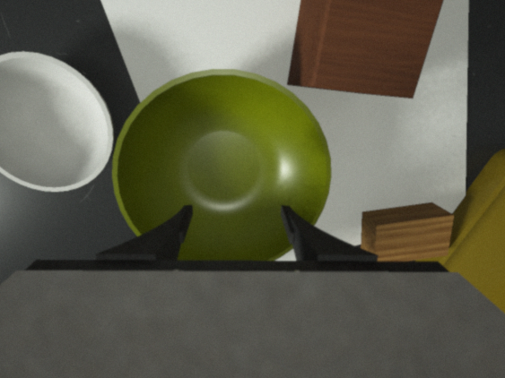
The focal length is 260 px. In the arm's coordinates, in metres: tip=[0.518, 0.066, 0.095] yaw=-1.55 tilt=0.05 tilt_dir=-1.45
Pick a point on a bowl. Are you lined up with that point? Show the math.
Bowl: pixel (222, 164)
Spot straight below the gripper: (232, 167)
Gap right in the picture: about -0.007 m
Gap up in the picture: about 0.002 m
Picture right, in the arm's axes = (cos(yaw), sin(yaw)) = (cos(-1.55), sin(-1.55)) = (0.021, -1.000)
Picture up, in the arm's axes = (-sin(yaw), cos(yaw)) = (1.000, 0.021)
Move = gap right * picture right + gap up * picture up = -0.007 * (0.021, -1.000) + 0.002 * (1.000, 0.021) = (0.002, 0.007) m
Goal = tip + move = (0.518, 0.066) + (0.002, 0.007) = (0.520, 0.073) m
Distance to move = sqrt(0.002^2 + 0.007^2) = 0.007 m
Lined up (within 0.02 m)? 0.007 < 0.02, so yes
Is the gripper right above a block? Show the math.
Block: pixel (366, 28)
Spot straight below the gripper: (232, 167)
Gap right in the picture: about 0.063 m
Gap up in the picture: about 0.086 m
Picture right, in the arm's axes = (cos(yaw), sin(yaw)) = (cos(-1.55), sin(-1.55)) = (0.021, -1.000)
Picture up, in the arm's axes = (-sin(yaw), cos(yaw)) = (1.000, 0.021)
Move = gap right * picture right + gap up * picture up = 0.063 * (0.021, -1.000) + 0.086 * (1.000, 0.021) = (0.087, -0.061) m
Goal = tip + move = (0.518, 0.066) + (0.087, -0.061) = (0.605, 0.005) m
Distance to move = sqrt(0.087^2 + (-0.061)^2) = 0.106 m
Lined up (within 0.02 m)? 0.106 >= 0.02, so no
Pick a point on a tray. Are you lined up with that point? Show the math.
Tray: pixel (492, 234)
Spot straight below the gripper: (232, 167)
Gap right in the picture: about 0.232 m
Gap up in the picture: about -0.068 m
Picture right, in the arm's axes = (cos(yaw), sin(yaw)) = (cos(-1.55), sin(-1.55)) = (0.021, -1.000)
Picture up, in the arm's axes = (-sin(yaw), cos(yaw)) = (1.000, 0.021)
Move = gap right * picture right + gap up * picture up = 0.232 * (0.021, -1.000) + (-0.068) * (1.000, 0.021) = (-0.063, -0.233) m
Goal = tip + move = (0.518, 0.066) + (-0.063, -0.233) = (0.455, -0.167) m
Distance to move = sqrt((-0.063)^2 + (-0.233)^2) = 0.241 m
Lined up (within 0.02 m)? 0.241 >= 0.02, so no
